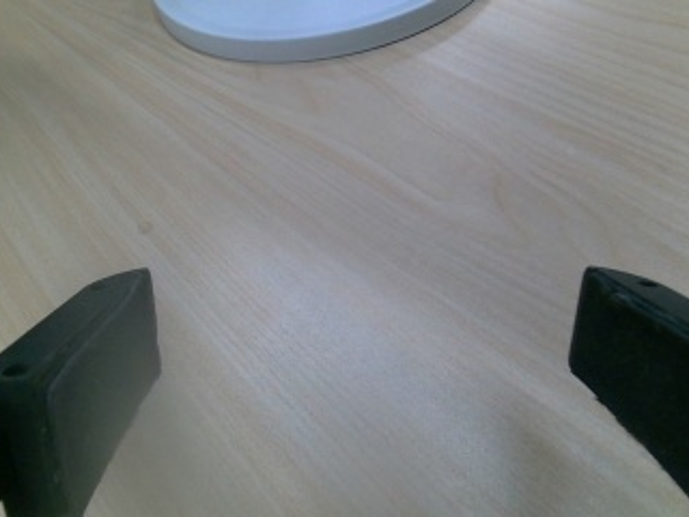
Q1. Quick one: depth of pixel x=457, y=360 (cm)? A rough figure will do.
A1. 13

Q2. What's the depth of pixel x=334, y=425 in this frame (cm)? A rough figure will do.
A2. 13

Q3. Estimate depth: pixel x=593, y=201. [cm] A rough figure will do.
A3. 16

